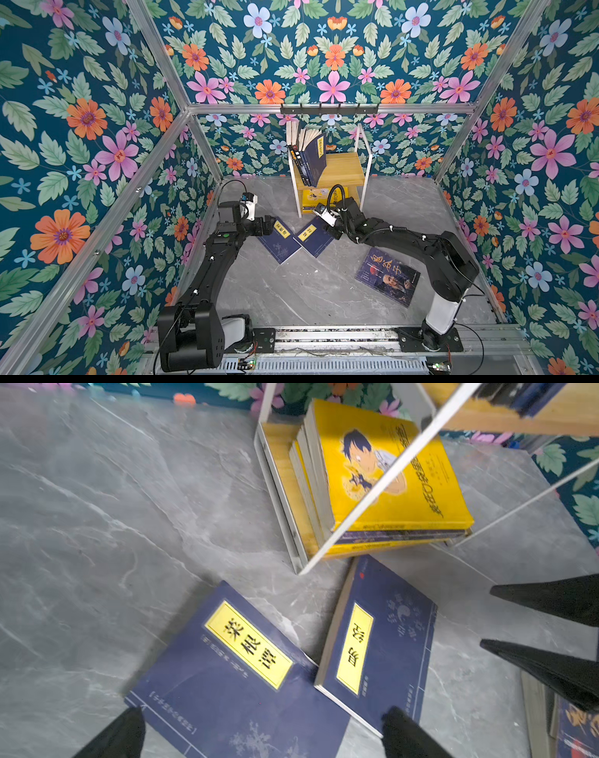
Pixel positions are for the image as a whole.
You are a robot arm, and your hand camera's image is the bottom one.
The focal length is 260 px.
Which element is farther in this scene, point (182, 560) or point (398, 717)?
point (182, 560)

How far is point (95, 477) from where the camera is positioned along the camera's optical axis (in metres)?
0.268

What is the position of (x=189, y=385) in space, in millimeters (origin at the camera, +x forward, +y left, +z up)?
(370, 167, 258)

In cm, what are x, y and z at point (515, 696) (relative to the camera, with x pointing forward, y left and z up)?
(38.0, -28.1, -15.6)

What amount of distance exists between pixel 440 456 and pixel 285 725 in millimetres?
378

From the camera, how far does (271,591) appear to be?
0.300 meters

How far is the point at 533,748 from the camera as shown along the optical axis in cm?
35.8

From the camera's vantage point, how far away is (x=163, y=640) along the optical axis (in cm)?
23.3

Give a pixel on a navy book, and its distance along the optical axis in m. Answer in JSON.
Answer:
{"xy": [243, 702], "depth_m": 0.230}

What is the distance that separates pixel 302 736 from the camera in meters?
0.240

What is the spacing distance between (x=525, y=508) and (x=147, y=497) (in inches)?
28.09

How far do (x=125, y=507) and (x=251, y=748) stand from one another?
0.267 m

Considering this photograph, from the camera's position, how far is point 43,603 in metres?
0.204

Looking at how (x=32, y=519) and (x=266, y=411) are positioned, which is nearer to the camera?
(x=32, y=519)

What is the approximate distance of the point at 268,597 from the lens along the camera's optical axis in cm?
29.5

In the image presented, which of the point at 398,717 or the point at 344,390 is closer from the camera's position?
the point at 398,717

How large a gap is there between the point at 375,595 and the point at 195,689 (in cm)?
23.0

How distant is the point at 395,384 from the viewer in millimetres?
162
